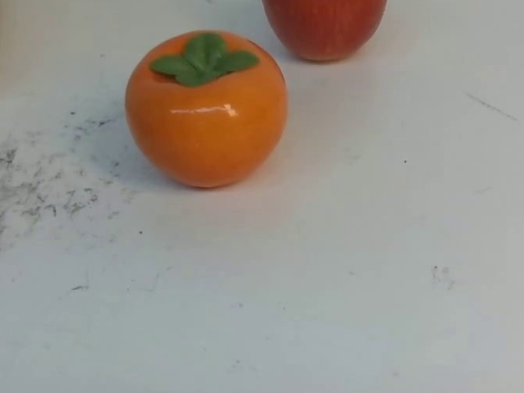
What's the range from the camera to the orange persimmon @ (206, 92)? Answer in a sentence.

The distance between the lens and the orange persimmon @ (206, 92) is 13.0 inches.

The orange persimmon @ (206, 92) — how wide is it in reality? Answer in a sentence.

The estimated width of the orange persimmon @ (206, 92) is 3.1 inches.

